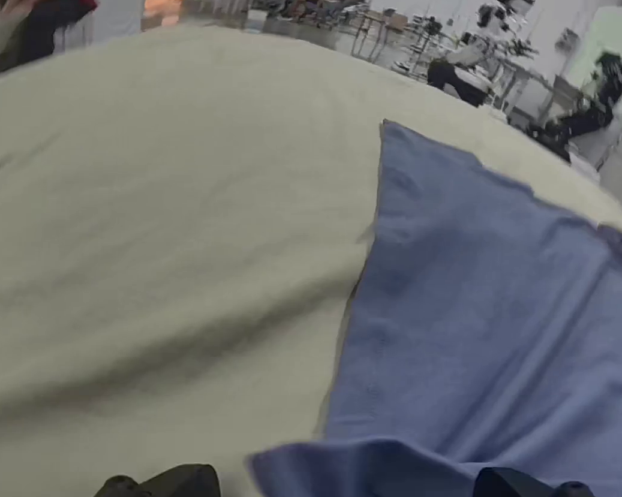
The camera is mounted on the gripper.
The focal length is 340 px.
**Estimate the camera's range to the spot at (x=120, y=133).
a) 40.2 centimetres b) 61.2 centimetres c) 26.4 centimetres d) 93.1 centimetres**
c

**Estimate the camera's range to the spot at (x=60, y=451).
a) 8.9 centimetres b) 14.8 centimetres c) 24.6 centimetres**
a

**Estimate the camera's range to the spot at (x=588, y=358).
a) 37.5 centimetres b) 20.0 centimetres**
b

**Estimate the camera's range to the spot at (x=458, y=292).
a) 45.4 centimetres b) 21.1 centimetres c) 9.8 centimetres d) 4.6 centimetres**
b

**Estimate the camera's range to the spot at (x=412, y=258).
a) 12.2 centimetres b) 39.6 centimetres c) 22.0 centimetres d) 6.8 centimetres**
c

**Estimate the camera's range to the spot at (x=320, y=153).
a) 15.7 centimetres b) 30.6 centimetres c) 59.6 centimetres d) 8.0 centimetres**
b

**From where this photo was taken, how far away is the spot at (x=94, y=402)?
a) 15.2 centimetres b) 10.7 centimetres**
b

